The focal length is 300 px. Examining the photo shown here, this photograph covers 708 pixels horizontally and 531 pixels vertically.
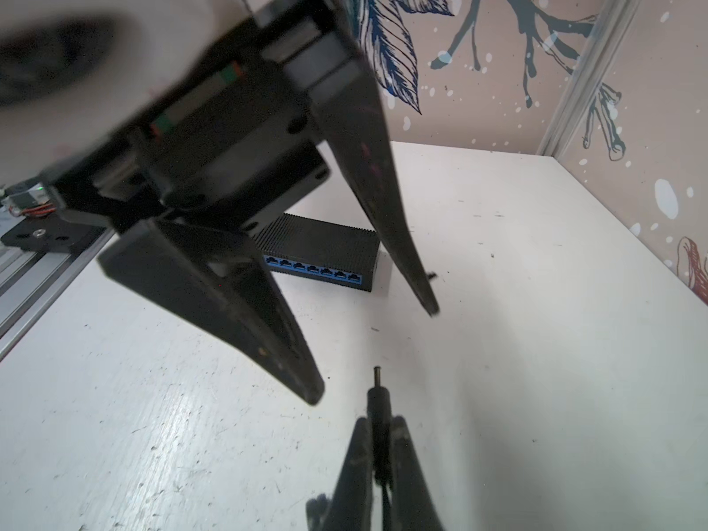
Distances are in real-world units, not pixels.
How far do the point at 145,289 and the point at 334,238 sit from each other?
0.802 feet

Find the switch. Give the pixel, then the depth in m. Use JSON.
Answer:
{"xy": [321, 244], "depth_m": 0.324}

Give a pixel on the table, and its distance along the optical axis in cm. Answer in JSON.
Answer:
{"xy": [555, 275], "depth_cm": 35.0}

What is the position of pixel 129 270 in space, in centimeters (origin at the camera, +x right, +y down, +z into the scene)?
(-6.2, 0.1, 9.1)

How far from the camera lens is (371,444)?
81 millimetres

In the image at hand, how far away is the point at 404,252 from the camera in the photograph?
0.325 feet

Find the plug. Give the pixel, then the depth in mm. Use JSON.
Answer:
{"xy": [377, 396], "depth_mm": 99}

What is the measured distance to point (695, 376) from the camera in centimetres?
26.2

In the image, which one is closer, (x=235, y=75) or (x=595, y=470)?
(x=235, y=75)

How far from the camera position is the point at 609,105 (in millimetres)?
522

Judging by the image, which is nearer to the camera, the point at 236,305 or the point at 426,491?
the point at 426,491

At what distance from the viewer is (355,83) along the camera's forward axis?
8.4 cm

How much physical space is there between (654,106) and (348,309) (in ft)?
1.937

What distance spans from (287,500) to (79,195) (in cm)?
18.9

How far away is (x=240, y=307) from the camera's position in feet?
0.332

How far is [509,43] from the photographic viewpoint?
21.23 inches

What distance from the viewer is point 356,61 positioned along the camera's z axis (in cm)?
8.3

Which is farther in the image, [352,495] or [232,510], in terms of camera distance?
[232,510]

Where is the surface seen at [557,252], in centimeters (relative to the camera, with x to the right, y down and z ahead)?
(28.0, -1.7, 38.3)

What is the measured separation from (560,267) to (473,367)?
205 mm
